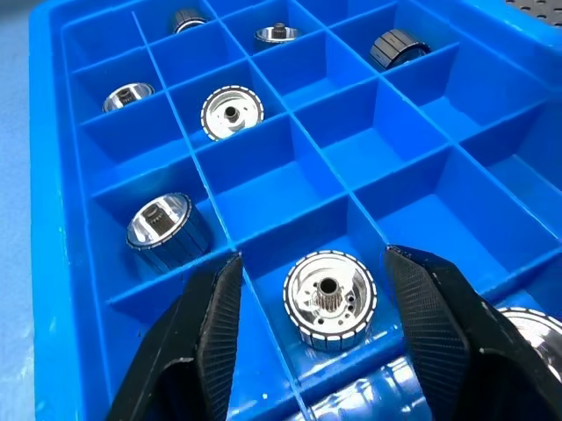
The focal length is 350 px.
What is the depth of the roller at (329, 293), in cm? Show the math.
Physical span ≈ 3.9 cm
Edge pixels: (329, 250), (329, 350)
Span in pixels = 350 - 250 = 100 px
Depth = focal length * physical span / span in pixels = 350 * 3.9 / 100 = 13.7 cm
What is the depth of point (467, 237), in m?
0.157
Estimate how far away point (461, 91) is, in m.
0.192
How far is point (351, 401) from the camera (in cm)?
12.5
